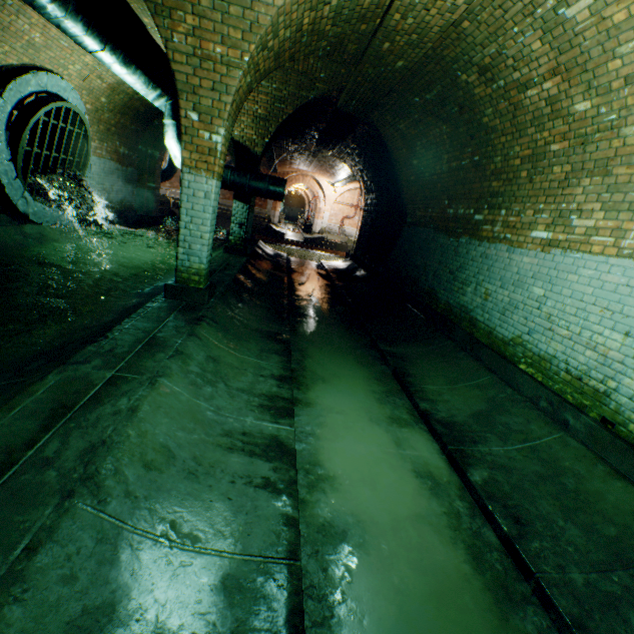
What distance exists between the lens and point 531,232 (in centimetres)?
466

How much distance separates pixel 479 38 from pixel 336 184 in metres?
21.2

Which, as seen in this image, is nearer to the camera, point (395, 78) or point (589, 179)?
point (589, 179)

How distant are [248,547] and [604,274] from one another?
4.35 m

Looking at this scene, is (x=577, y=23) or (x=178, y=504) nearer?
(x=178, y=504)

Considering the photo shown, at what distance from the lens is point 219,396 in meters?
3.21

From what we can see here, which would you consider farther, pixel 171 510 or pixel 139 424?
pixel 139 424

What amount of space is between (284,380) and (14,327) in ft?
11.5

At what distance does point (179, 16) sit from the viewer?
351cm

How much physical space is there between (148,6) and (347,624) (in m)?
5.72

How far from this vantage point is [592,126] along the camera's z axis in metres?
3.67

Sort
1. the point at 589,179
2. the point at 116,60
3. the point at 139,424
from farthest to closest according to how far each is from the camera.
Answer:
the point at 116,60
the point at 589,179
the point at 139,424

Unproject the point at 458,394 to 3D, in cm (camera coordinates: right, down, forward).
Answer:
(197, 108, 449)

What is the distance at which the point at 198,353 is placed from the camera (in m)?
3.60

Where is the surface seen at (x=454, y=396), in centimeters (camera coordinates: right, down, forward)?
(189, 109, 443)

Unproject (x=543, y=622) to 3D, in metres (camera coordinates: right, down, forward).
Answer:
(1.45, 1.96, 2.06)

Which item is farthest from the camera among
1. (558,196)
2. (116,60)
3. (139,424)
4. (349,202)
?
(349,202)

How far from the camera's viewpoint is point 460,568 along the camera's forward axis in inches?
89.9

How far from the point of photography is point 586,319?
3683 mm

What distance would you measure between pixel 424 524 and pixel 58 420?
280 centimetres

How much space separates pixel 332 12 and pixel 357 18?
0.50m

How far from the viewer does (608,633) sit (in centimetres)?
195

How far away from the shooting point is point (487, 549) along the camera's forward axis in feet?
8.13
